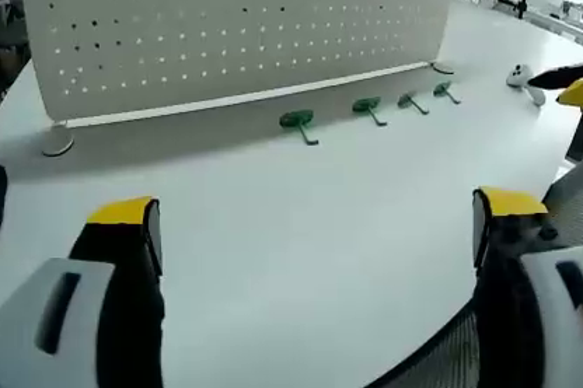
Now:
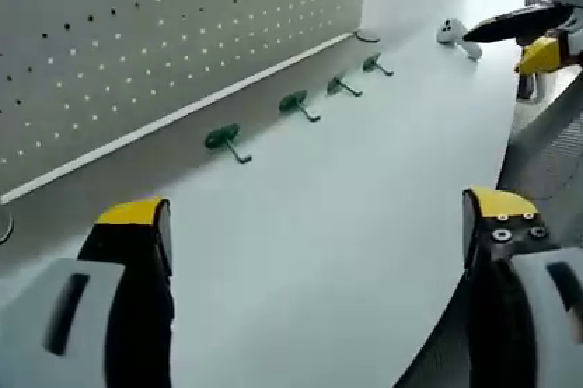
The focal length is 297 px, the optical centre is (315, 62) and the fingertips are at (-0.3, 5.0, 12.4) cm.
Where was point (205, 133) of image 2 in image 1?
[281, 113]
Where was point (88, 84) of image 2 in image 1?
[166, 48]
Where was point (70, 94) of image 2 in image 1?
[148, 52]
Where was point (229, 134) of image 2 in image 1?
[303, 119]
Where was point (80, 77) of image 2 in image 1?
[160, 40]
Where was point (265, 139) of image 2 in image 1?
[335, 130]
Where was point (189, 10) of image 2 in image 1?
[274, 6]
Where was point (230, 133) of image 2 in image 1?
[304, 118]
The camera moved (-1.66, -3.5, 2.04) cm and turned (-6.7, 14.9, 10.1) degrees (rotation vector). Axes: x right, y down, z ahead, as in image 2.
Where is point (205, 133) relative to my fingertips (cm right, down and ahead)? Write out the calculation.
Match in image 1: (281, 113)
Lens distortion: too large to triangulate
Depth ≈ 32.7 cm
Right of the camera ≈ -13.0 cm
Down from the camera ≈ 8.4 cm
Offset = (right, down, depth) - fingertips = (-13.0, 8.4, 32.7) - (-0.3, 5.0, 12.4) = (-12.7, 3.4, 20.3) cm
If I closed now, would that point be between the fingertips? no
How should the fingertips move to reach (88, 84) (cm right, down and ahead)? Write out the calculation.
Match in image 1: (166, 48)
Lens distortion: too large to triangulate
Depth ≈ 23.8 cm
Right of the camera ≈ -23.1 cm
Down from the camera ≈ 2.3 cm
Offset = (right, down, depth) - fingertips = (-23.1, 2.3, 23.8) - (-0.3, 5.0, 12.4) = (-22.8, -2.7, 11.4) cm
If I closed now, would that point be between the fingertips? no
